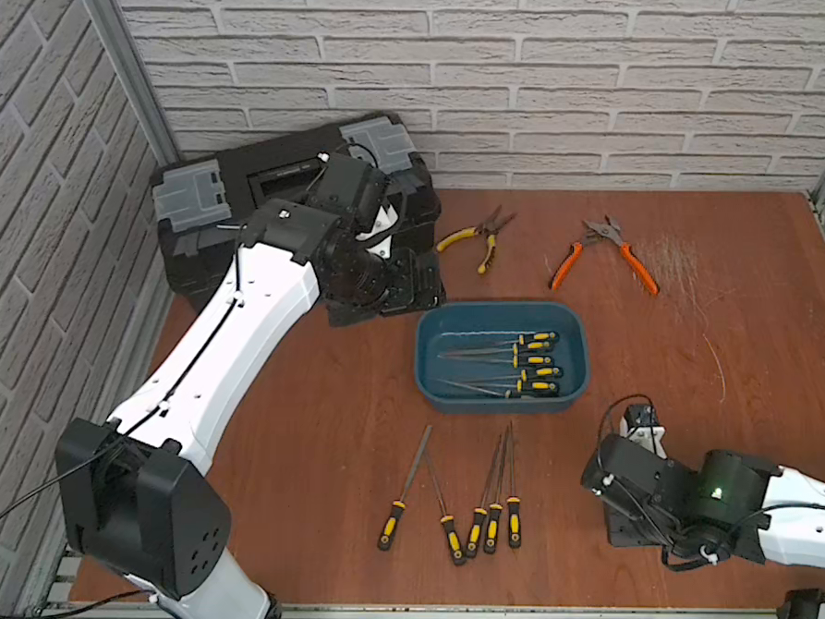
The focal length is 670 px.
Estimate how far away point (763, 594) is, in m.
0.812
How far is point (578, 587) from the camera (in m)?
0.815
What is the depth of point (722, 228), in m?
1.207
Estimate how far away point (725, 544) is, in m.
0.545
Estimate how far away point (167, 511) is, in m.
0.421
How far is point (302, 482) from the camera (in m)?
0.893
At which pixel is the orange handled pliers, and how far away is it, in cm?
(595, 233), 116.3 cm
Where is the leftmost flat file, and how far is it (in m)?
(388, 532), 0.840 m
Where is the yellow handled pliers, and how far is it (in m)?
(491, 225), 1.173 m
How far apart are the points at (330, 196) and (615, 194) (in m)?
0.728
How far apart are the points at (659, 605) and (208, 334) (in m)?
0.631
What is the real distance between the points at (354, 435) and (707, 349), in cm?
54.3
